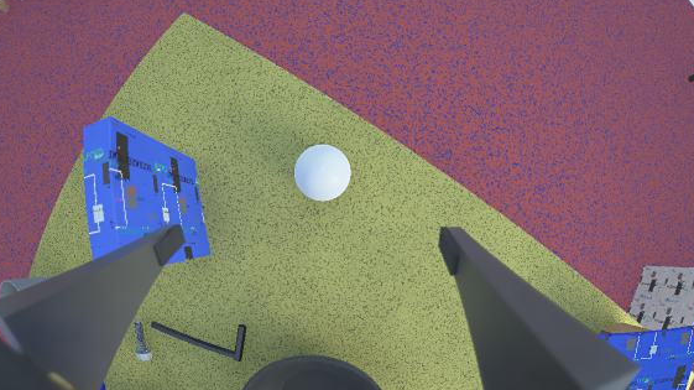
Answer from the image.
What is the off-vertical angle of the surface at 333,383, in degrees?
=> 88 deg
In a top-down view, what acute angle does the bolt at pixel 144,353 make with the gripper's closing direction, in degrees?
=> 86 deg
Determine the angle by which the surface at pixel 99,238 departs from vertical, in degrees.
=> 90 deg
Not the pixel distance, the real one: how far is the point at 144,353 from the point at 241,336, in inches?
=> 3.8 inches
